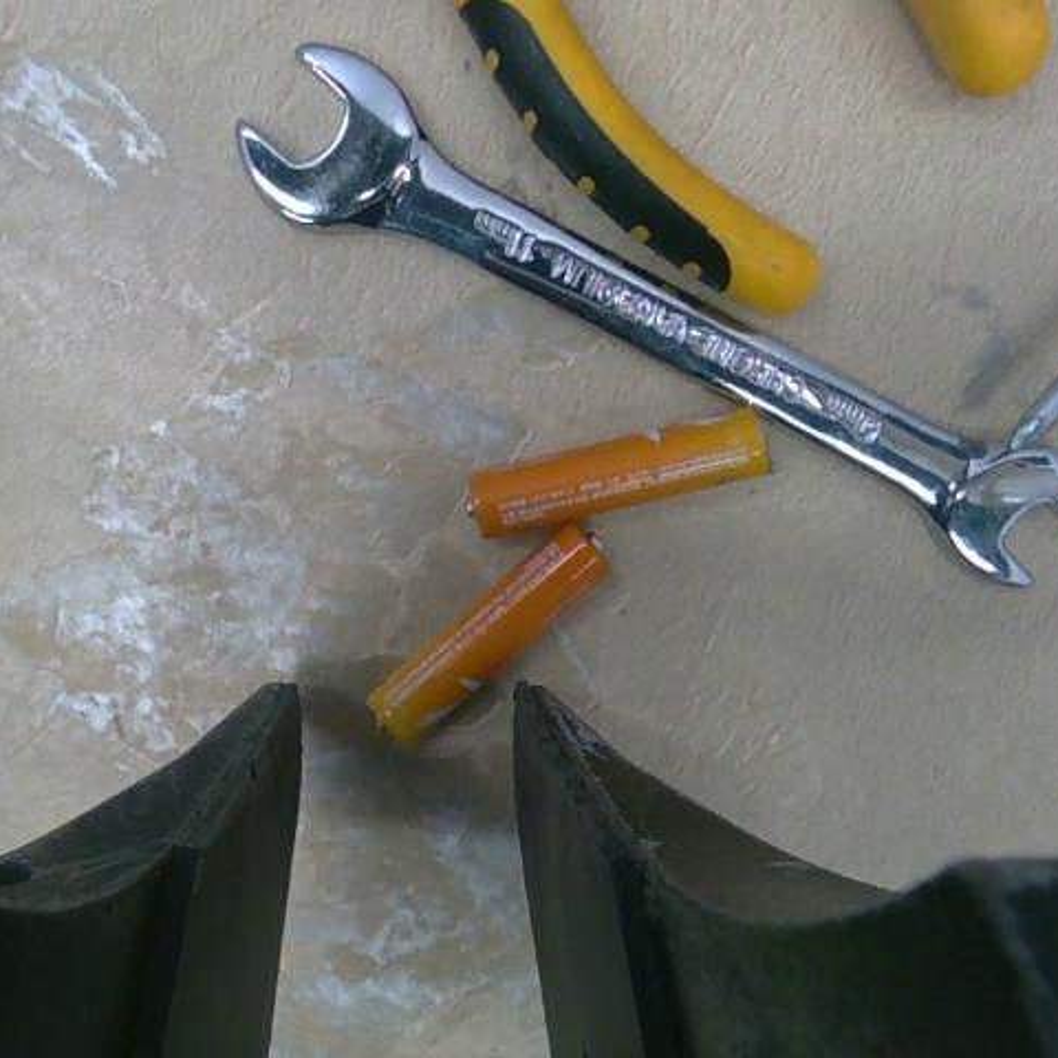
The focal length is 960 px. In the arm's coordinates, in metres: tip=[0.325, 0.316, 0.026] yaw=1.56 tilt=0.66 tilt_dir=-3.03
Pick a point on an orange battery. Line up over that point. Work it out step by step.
Orange battery: pixel (554, 578)
Where the gripper would land: (406, 711)
Error right in the image: about 0.022 m
Error up in the image: about 0.021 m
Image right, in the arm's axes = (cos(yaw), sin(yaw)) = (cos(1.56), sin(1.56)) = (0.011, 1.000)
Image up, in the arm's axes = (-sin(yaw), cos(yaw)) = (-1.000, 0.011)
Move = error right * image right + error up * image up = 0.022 * (0.011, 1.000) + 0.021 * (-1.000, 0.011) = (-0.021, 0.022) m
New position = tip + move = (0.325, 0.316) + (-0.021, 0.022) = (0.304, 0.338) m
Distance to move = sqrt((-0.021)^2 + 0.022^2) = 0.030 m
Lined up already (within 0.02 m)? 0.030 >= 0.02, so no
